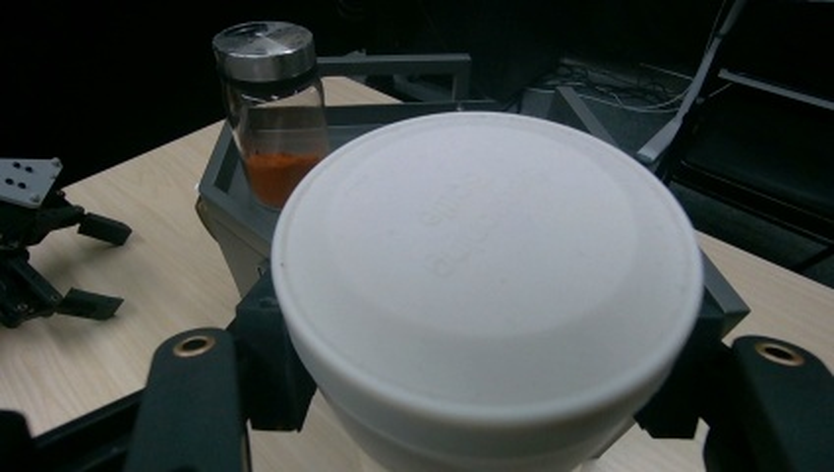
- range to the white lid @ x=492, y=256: 7 cm
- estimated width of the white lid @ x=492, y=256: 7 cm
